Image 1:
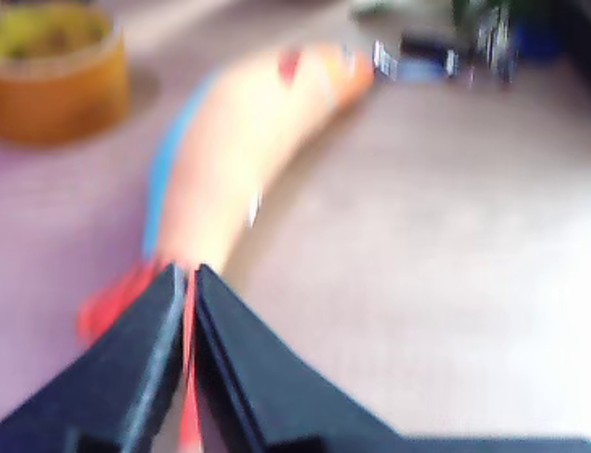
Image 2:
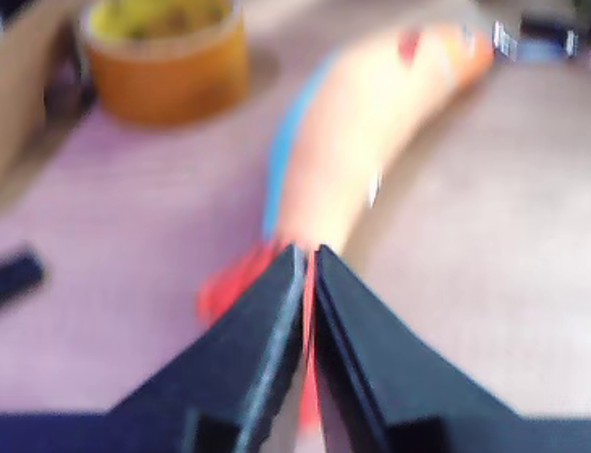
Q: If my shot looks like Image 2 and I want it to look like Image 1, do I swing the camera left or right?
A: right
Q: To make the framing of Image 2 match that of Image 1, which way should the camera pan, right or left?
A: right
